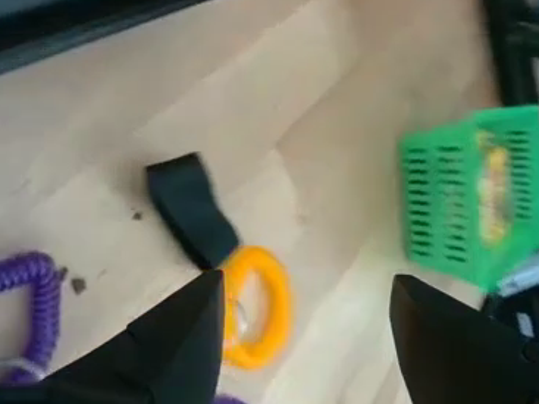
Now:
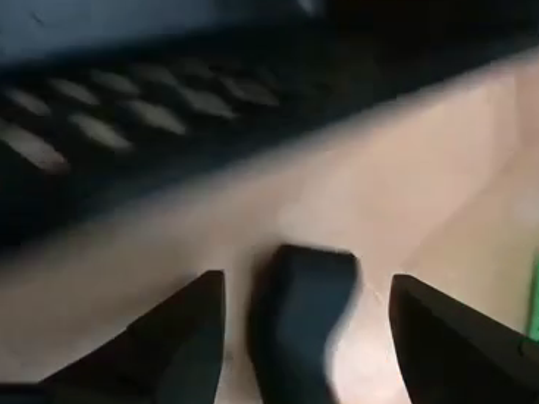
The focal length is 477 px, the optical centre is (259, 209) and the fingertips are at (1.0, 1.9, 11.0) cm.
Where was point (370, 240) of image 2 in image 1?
[229, 140]
